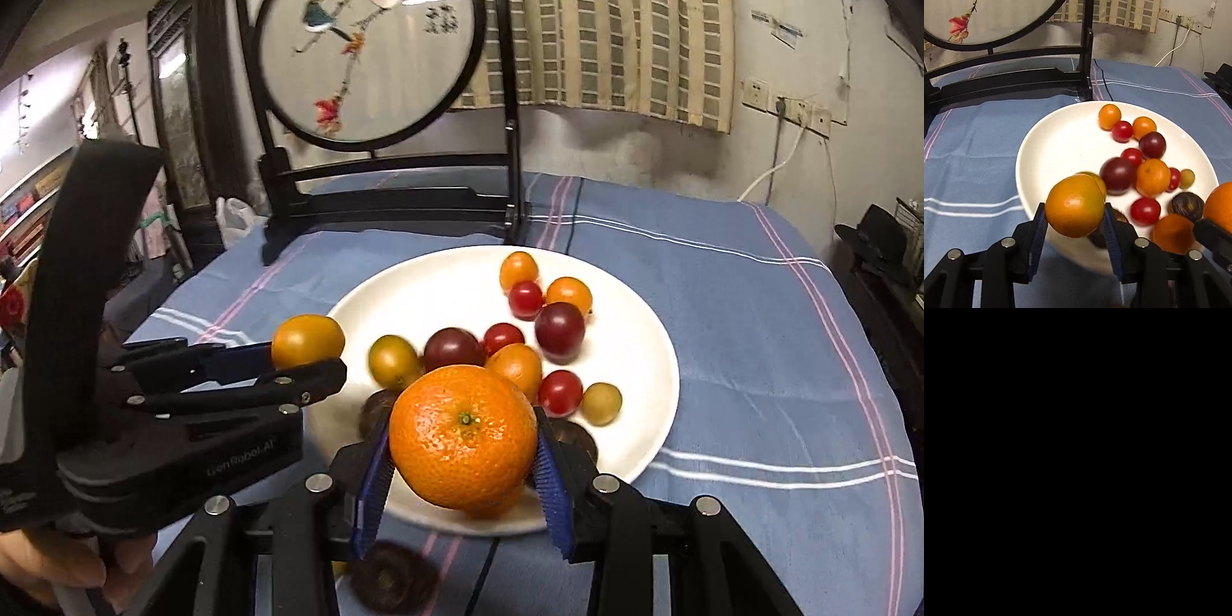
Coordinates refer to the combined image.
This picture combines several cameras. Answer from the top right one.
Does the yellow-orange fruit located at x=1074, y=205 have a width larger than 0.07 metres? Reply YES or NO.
NO
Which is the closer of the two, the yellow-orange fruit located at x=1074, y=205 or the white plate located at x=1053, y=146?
the yellow-orange fruit
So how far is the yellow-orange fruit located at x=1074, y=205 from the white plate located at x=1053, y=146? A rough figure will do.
15 centimetres
